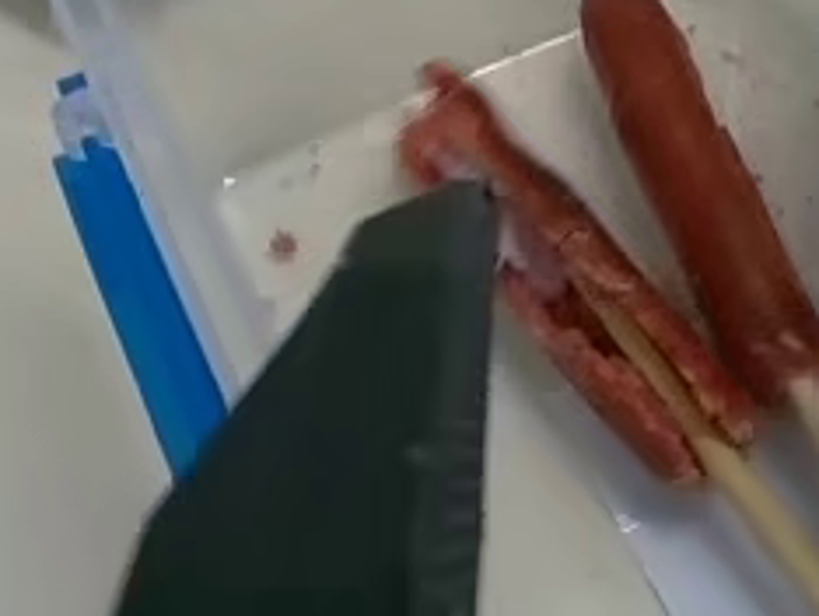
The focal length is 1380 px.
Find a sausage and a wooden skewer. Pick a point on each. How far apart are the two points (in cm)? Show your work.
Sausage: pixel (694, 173), depth ≈ 20.6 cm
Wooden skewer: pixel (733, 463), depth ≈ 18.6 cm
Offset across the image ≈ 3.9 cm
Depth offset = 20.6 - 18.6 = 2.0 cm
Straight-line distance = √(offset across the image² + depth offset²) = √(3.9² + 2.0²) = 4.4 cm
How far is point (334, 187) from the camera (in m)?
0.229
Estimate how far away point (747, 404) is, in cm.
18.9
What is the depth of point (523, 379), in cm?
20.2
